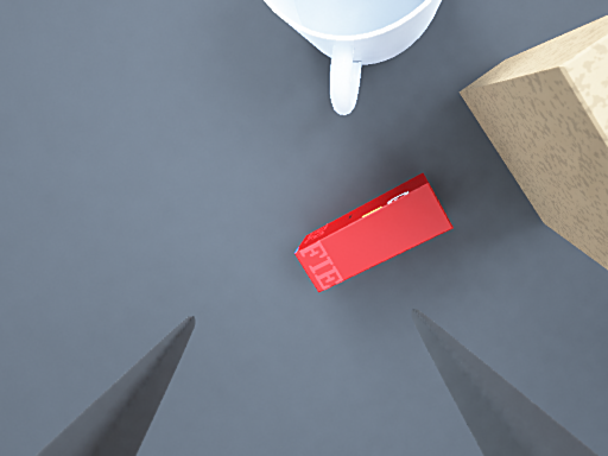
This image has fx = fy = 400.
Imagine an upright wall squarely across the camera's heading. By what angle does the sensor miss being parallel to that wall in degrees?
70°.

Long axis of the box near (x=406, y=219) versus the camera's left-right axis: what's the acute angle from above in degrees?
32°.

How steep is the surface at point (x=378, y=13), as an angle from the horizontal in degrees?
0°.

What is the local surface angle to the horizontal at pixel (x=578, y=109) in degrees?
89°.

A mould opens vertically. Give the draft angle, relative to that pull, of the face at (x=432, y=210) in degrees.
90°.

